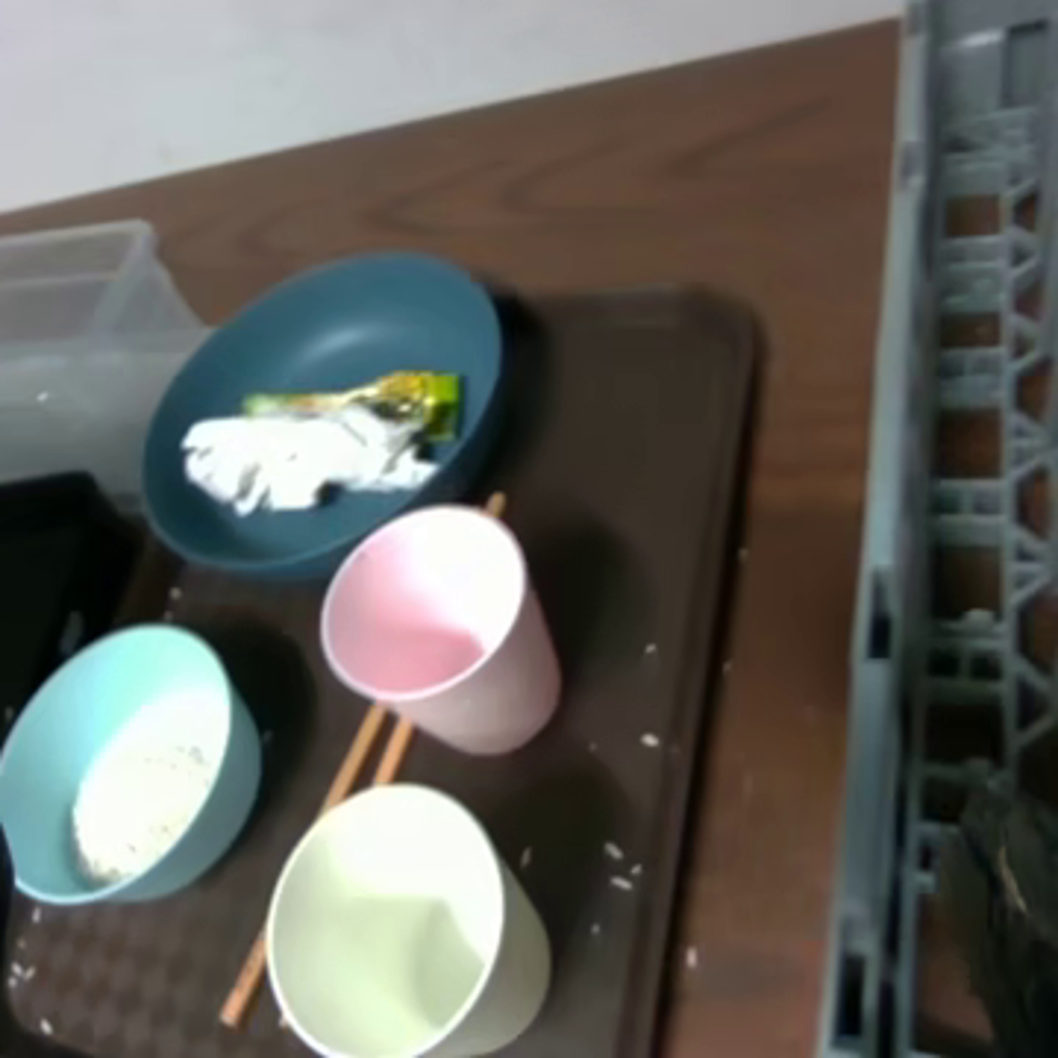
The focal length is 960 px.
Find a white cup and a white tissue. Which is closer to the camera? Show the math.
White cup: pixel (407, 938), depth ≈ 31.4 cm
White tissue: pixel (265, 459), depth ≈ 48.4 cm
Compare the depths: 31.4 < 48.4
Closer to the camera: white cup
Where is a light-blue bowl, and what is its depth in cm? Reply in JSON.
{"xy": [148, 665], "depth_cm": 43.7}
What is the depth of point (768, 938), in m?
0.32
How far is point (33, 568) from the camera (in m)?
0.56
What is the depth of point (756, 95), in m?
0.56
